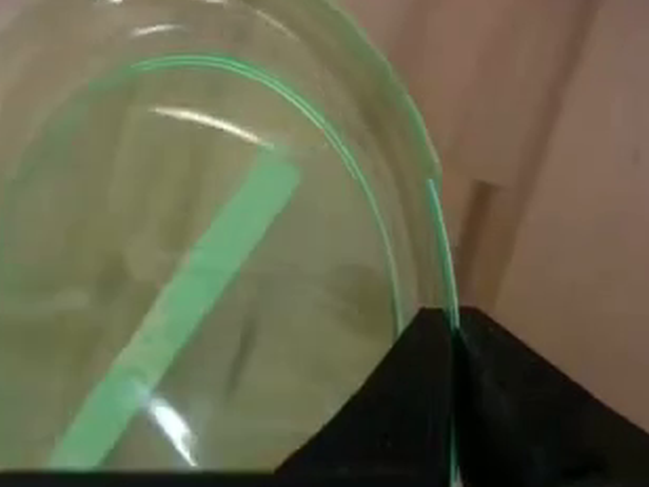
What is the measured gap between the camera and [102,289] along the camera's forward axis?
16.6cm

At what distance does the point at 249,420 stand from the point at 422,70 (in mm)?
82

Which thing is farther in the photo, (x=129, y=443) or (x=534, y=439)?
(x=129, y=443)

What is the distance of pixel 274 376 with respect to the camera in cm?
14.7

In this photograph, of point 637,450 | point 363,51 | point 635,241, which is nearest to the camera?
point 637,450

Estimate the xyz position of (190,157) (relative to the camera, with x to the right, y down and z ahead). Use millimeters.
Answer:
(-30, -19, 157)

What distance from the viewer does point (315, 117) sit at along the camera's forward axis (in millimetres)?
144

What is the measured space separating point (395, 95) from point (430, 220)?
2.7cm

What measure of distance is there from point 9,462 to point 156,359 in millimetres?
50

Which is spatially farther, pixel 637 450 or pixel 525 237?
pixel 525 237

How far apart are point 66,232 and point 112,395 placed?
1.60 inches

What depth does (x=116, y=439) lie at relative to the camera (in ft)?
0.531

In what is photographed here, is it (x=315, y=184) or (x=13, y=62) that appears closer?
(x=315, y=184)

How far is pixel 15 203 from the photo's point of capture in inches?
7.03

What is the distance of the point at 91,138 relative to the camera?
0.555ft

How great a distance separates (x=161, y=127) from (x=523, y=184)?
0.084 m

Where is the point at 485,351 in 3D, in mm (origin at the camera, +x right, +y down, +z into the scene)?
(21, 14, 86)

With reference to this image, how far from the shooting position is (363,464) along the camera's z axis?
0.060m

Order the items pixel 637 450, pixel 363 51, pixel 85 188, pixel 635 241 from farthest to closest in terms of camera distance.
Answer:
pixel 85 188
pixel 363 51
pixel 635 241
pixel 637 450

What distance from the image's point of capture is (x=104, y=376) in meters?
0.165

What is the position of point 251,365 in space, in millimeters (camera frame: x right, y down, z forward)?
(-15, 26, 149)

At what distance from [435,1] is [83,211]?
9.6 centimetres

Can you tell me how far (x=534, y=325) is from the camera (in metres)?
0.125
